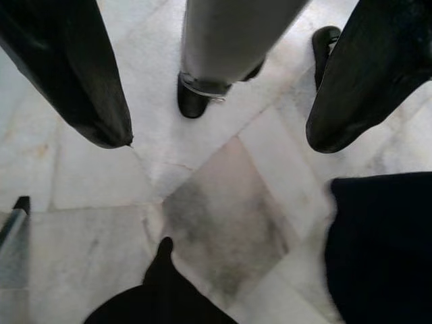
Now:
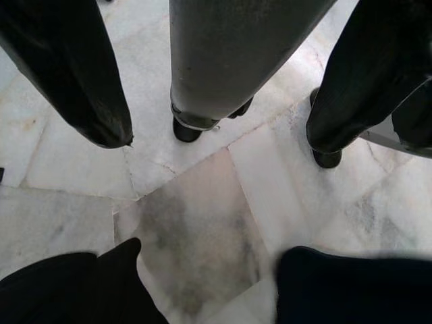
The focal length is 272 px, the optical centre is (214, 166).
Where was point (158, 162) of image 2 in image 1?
[173, 162]
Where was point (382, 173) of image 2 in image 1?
[389, 132]
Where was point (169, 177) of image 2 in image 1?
[186, 174]
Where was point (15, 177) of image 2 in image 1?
[41, 203]
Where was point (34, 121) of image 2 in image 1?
[46, 146]
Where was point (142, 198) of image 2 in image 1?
[165, 200]
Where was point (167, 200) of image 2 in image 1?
[189, 197]
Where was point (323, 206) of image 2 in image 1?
[337, 175]
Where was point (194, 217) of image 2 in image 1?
[218, 208]
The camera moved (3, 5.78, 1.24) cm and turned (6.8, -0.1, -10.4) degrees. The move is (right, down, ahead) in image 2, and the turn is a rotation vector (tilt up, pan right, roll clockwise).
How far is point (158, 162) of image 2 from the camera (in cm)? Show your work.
Same point in image 1: (173, 162)
Lens distortion: small
With the camera's turn undone = (173, 162) rotated by (-6.8, 0.1, 10.4) degrees = (172, 187)
Shift in y = 187 - 162 = 25 px
Pixels from centre = 187 - 166 = 21 px
Depth = (focal length × move down - pixels from centre × move ahead) / shift = (272 × 5.78 - 21 × 1.24) / 25 = (1572.16 - 26.04) / 25 = 1546.12 / 25 = 61.8 cm
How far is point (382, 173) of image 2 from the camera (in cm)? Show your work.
Same point in image 1: (389, 132)
Lens distortion: small
With the camera's turn undone = (389, 132) rotated by (-6.8, 0.1, 10.4) degrees = (390, 196)
Shift in y = 196 - 173 = 23 px
Pixels from centre = 196 - 166 = 30 px
Depth = (focal length × move down - pixels from centre × move ahead) / shift = (272 × 5.78 - 30 × 1.24) / 23 = (1572.16 - 37.2) / 23 = 1534.96 / 23 = 66.7 cm
